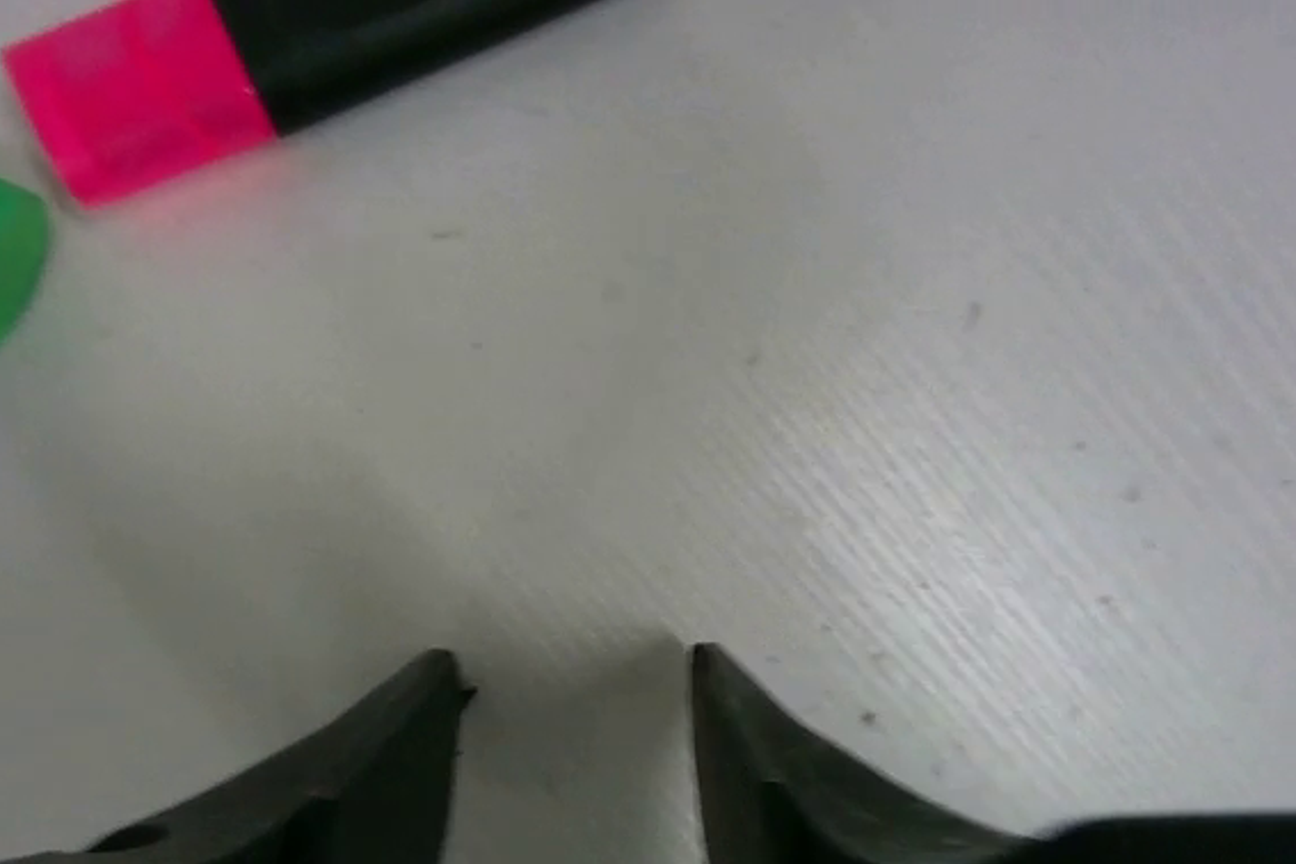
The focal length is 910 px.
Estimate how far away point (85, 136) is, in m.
0.130
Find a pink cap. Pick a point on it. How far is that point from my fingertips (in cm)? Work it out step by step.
Where the fingertips would meet: at (574, 667), depth ≈ 14.9 cm
Pink cap: at (136, 92), depth ≈ 12.9 cm
Ahead = object depth - fingertip depth = 12.9 - 14.9 = -2.0 cm
Right of the fingertips ≈ -6.3 cm
Down from the fingertips ≈ -8.6 cm
Distance = √(ahead² + right² + down²) = √((-2.0)² + (-6.3)² + (-8.6)²) = 10.8 cm
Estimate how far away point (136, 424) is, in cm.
14.4
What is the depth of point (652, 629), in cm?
15.0
